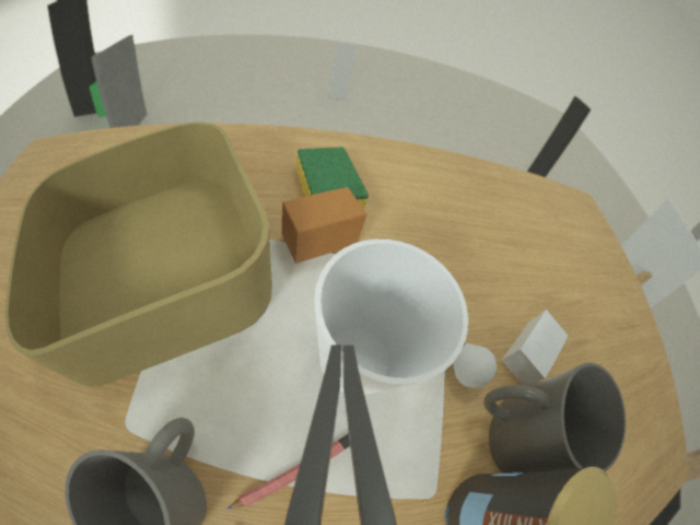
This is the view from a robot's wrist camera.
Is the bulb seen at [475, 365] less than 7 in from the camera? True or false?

False.

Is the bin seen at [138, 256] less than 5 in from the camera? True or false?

False.

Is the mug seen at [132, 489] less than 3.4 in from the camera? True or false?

False.

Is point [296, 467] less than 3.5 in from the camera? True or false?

False.

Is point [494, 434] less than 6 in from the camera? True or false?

False.

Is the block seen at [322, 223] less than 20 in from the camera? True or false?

True.

